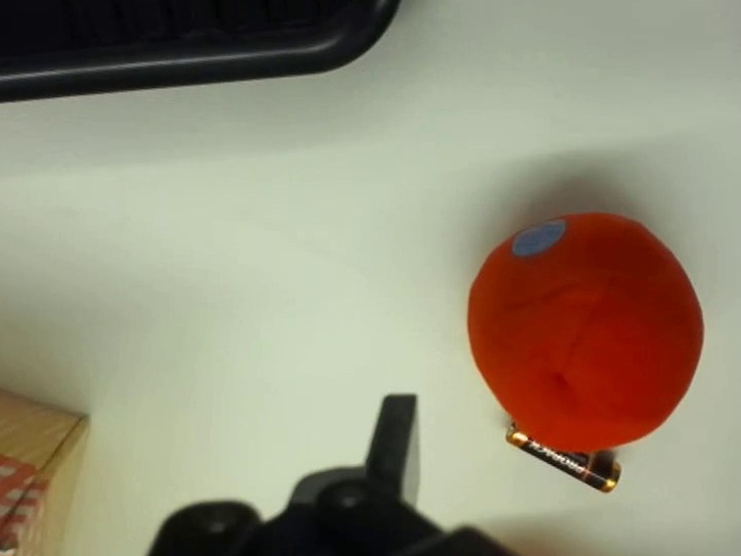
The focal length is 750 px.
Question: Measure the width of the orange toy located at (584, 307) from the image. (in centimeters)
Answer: 7.3 centimeters.

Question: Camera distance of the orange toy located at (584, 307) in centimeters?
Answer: 22.3 centimeters.

